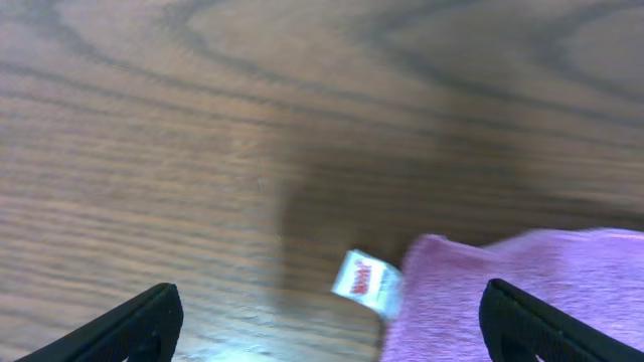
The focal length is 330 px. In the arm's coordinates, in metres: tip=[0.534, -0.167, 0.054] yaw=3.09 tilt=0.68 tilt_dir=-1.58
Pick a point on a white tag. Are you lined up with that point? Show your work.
White tag: pixel (367, 281)
Where the gripper would land if lowered vertically: (326, 282)
Offset right in the picture: about 0.019 m
Offset up in the picture: about 0.001 m
Picture right, in the arm's axes = (cos(yaw), sin(yaw)) = (cos(3.09), sin(3.09)) = (-0.999, 0.052)
Picture up, in the arm's axes = (-sin(yaw), cos(yaw)) = (-0.052, -0.999)
Move = offset right * picture right + offset up * picture up = 0.019 * (-0.999, 0.052) + 0.001 * (-0.052, -0.999) = (-0.019, 0.000) m
Target = tip + move = (0.534, -0.167) + (-0.019, 0.000) = (0.515, -0.167) m
Distance to move = sqrt((-0.019)^2 + 0.000^2) = 0.019 m
Lined up (within 0.02 m)? 0.019 < 0.02, so yes
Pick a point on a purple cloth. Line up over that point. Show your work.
Purple cloth: pixel (578, 267)
Where the gripper would land if lowered vertically: (326, 282)
Offset right in the picture: about 0.114 m
Offset up in the picture: about 0.008 m
Picture right, in the arm's axes = (cos(yaw), sin(yaw)) = (cos(3.09), sin(3.09)) = (-0.999, 0.052)
Picture up, in the arm's axes = (-sin(yaw), cos(yaw)) = (-0.052, -0.999)
Move = offset right * picture right + offset up * picture up = 0.114 * (-0.999, 0.052) + 0.008 * (-0.052, -0.999) = (-0.114, -0.002) m
Target = tip + move = (0.534, -0.167) + (-0.114, -0.002) = (0.420, -0.169) m
Distance to move = sqrt((-0.114)^2 + (-0.002)^2) = 0.114 m
Lined up already (within 0.02 m)? 0.114 >= 0.02, so no
